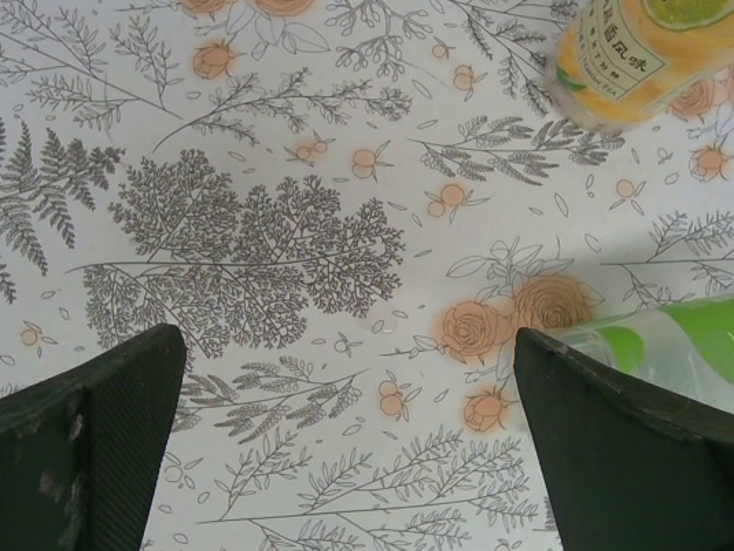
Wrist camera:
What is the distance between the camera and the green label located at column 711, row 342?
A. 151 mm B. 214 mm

B.

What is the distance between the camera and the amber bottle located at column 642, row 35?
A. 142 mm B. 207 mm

B.

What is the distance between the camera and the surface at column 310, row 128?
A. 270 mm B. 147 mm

A.

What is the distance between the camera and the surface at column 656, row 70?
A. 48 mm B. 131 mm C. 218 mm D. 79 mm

C.

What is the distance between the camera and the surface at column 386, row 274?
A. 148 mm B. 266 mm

B.

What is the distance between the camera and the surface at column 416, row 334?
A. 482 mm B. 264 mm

B.

